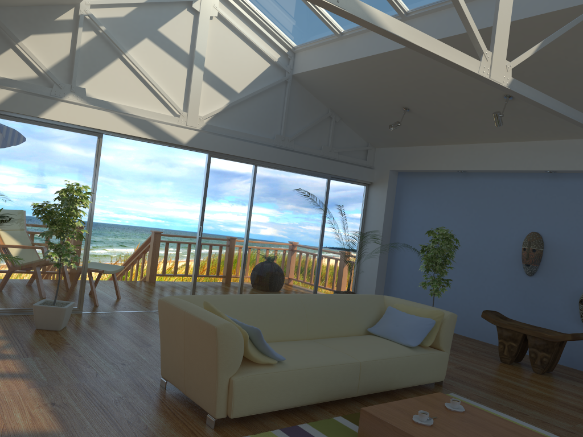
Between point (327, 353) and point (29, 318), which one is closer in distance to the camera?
point (327, 353)

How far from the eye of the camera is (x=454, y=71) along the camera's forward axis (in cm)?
542

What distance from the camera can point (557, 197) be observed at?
595 cm

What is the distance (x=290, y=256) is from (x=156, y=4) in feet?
12.0

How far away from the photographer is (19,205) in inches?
201

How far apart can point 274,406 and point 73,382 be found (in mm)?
1433

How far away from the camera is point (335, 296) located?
458 centimetres

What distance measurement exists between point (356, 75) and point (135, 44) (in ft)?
8.64

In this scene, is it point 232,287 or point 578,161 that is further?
point 232,287

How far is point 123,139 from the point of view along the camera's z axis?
476 inches

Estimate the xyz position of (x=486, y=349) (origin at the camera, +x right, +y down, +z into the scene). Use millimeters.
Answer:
(2358, 1580, 6106)

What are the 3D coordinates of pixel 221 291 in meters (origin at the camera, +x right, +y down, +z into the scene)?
(-0.91, 0.94, 6.54)

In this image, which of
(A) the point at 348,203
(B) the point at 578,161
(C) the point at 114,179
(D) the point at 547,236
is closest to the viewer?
(B) the point at 578,161

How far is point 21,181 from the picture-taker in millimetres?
5086

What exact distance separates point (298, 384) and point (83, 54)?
413 cm

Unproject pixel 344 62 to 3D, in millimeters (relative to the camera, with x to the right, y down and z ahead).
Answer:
(640, -1894, 6140)

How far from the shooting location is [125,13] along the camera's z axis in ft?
18.2

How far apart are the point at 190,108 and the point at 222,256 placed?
6.22 ft

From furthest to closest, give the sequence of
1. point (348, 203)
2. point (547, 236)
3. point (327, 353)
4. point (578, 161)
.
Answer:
point (348, 203) > point (547, 236) > point (578, 161) > point (327, 353)

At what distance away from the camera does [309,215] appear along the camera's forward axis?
7.35 m

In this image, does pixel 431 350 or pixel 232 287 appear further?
pixel 232 287

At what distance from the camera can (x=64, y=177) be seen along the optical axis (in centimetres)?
533

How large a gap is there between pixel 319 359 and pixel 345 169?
14.7 feet
